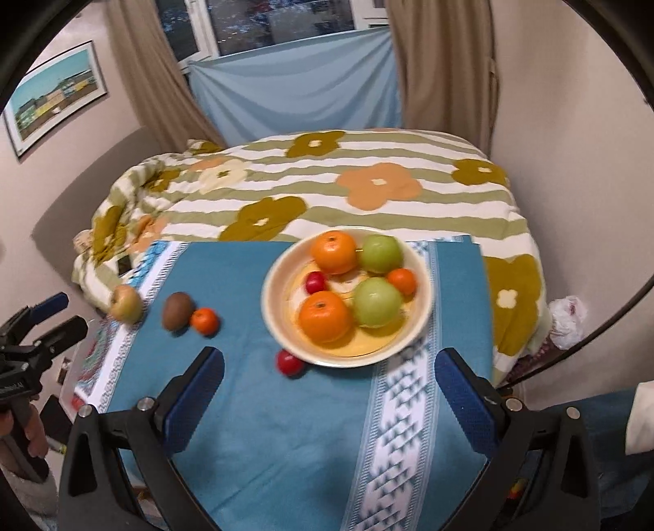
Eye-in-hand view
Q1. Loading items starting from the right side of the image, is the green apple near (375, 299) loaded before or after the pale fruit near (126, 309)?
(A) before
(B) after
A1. A

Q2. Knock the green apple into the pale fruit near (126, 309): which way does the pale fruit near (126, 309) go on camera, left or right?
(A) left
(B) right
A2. A

